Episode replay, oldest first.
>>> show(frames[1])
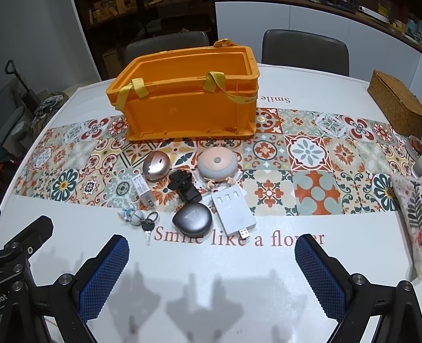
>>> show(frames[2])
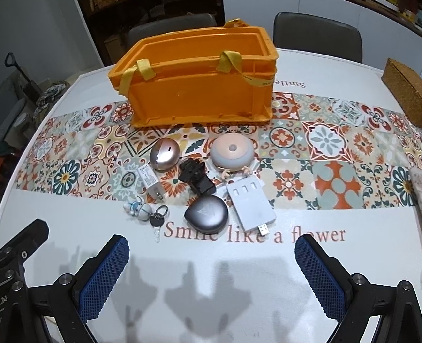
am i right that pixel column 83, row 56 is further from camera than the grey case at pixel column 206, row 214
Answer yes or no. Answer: Yes.
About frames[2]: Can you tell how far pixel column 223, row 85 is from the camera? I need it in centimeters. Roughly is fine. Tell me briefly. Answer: 31 cm from the camera.
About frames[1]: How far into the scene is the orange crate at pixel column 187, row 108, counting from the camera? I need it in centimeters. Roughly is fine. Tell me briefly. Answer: Depth: 37 cm.
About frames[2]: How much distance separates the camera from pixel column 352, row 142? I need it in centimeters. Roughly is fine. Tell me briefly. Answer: 33 cm from the camera.
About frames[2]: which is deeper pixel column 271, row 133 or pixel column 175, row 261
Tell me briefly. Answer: Probably pixel column 271, row 133.
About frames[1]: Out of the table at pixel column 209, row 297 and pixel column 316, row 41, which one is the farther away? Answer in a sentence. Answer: My answer is pixel column 316, row 41.
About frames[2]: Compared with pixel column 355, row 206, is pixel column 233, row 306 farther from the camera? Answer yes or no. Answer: No.
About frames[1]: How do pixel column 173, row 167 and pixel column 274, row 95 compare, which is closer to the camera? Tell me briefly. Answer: Pixel column 173, row 167, I think.
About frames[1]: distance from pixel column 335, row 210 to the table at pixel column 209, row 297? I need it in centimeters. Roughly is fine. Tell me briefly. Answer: 25 cm
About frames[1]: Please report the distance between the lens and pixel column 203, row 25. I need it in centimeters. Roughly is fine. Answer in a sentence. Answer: I'd say 110 cm.
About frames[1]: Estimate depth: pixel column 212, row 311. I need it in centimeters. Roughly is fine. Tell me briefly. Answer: Estimated at 23 cm.
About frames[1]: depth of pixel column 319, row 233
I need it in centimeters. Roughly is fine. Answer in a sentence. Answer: I'd estimate 28 cm.
